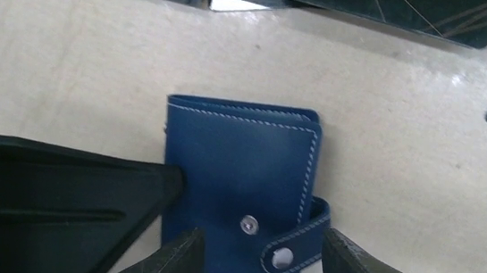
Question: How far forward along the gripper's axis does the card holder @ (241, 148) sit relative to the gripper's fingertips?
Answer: Something like 40 millimetres.

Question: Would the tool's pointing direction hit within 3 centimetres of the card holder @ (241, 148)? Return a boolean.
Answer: true

